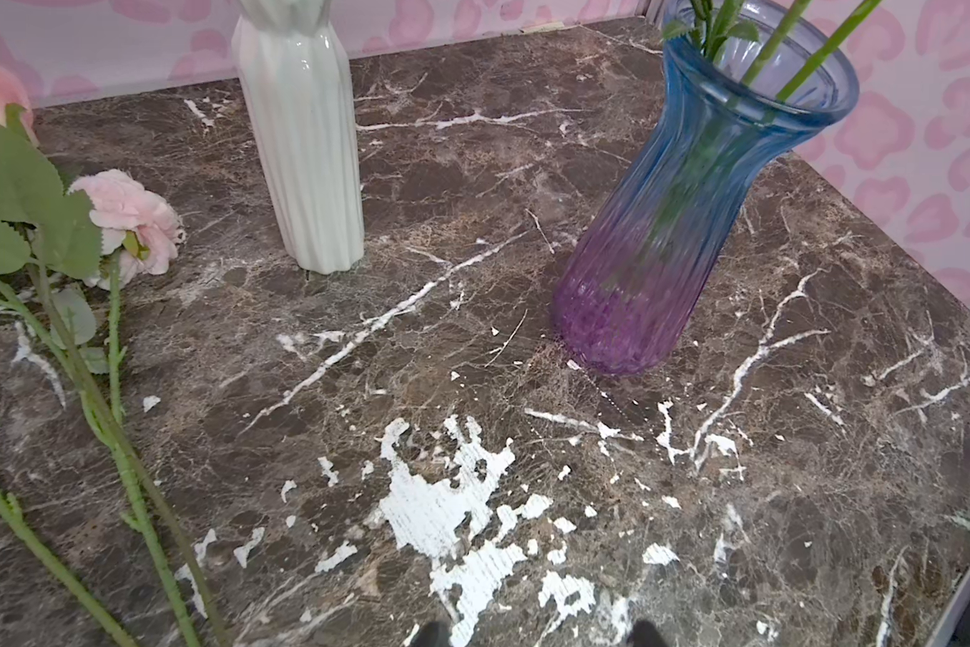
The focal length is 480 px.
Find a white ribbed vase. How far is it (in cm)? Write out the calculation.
Location: (300, 117)
Endpoints: (249, 119), (354, 101)
Apparent size = √((354 − 249)² + (119 − 101)²) = 107 px
Real size ≈ 5.9 cm
Distance from the camera = focal length × real size ÷ apparent size = 480 × 5.9 ÷ 107 = 26.5 cm
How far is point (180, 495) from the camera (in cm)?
28.1
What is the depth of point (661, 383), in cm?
40.1
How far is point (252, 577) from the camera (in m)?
0.269
